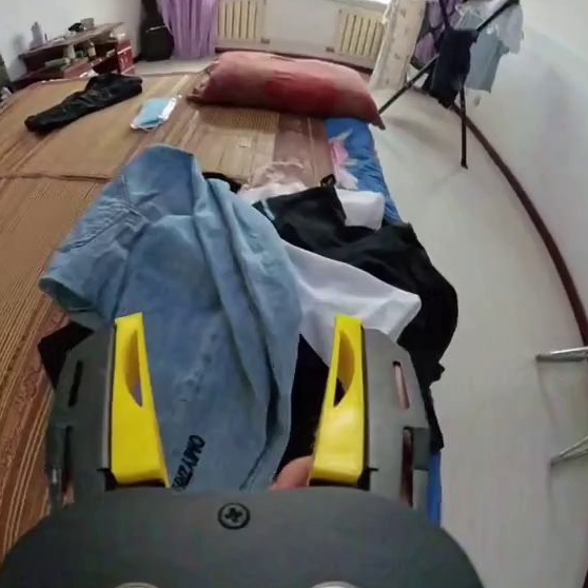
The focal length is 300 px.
1. Depth ordering question: pixel (78, 305) in front of pixel (156, 63) relative to the camera? (yes/no)
Yes.
2. Need to know how much deeper pixel (55, 102) is than pixel (357, 509). Give it in cm.
83 cm.
3. Pixel (94, 128) is how far from the camera in cm?
77 cm.
4. Report the depth value at pixel (39, 119). Give it in cm.
70 cm.
5. Checking: how far is pixel (261, 10) from my camera right now in cm?
253 cm.
